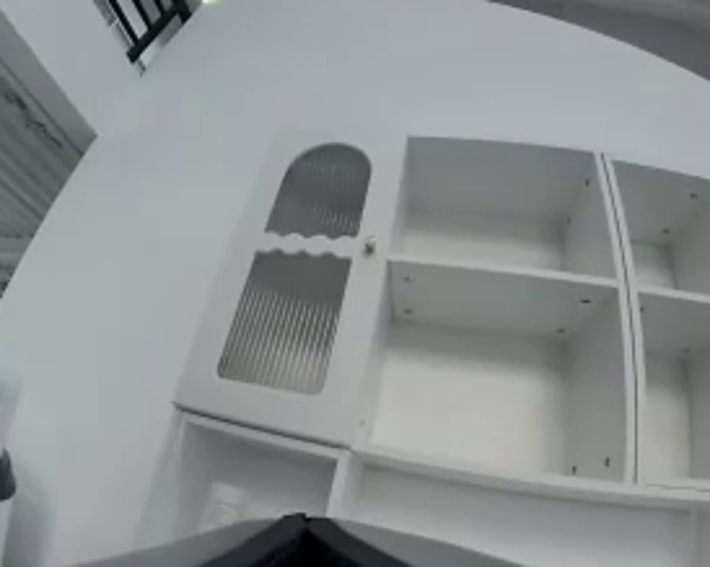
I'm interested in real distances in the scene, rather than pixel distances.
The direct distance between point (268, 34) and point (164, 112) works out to 614 mm.
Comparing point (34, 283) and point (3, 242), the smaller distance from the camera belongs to point (34, 283).
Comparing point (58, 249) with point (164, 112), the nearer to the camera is point (58, 249).
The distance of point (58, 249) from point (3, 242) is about 3135 mm.
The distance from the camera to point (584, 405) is 628 mm.
